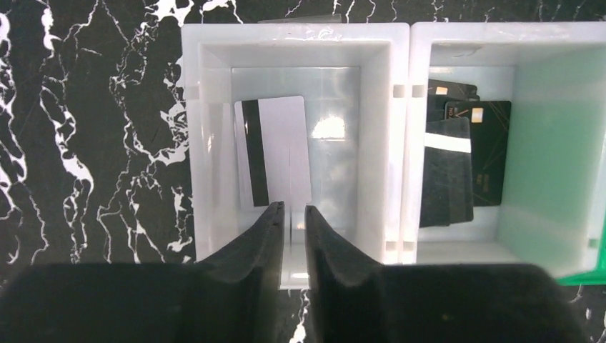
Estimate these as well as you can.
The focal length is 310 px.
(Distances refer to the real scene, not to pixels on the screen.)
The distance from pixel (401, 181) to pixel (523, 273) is 14.4 cm.
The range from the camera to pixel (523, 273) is 3.3 cm.
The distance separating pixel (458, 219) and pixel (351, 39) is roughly 17.3 cm.
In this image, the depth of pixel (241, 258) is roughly 8.4 cm.
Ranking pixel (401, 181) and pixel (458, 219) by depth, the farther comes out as pixel (458, 219).
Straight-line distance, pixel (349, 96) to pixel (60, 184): 24.8 cm.
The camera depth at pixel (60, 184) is 25.5 cm.
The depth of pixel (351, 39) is 16.1 cm.
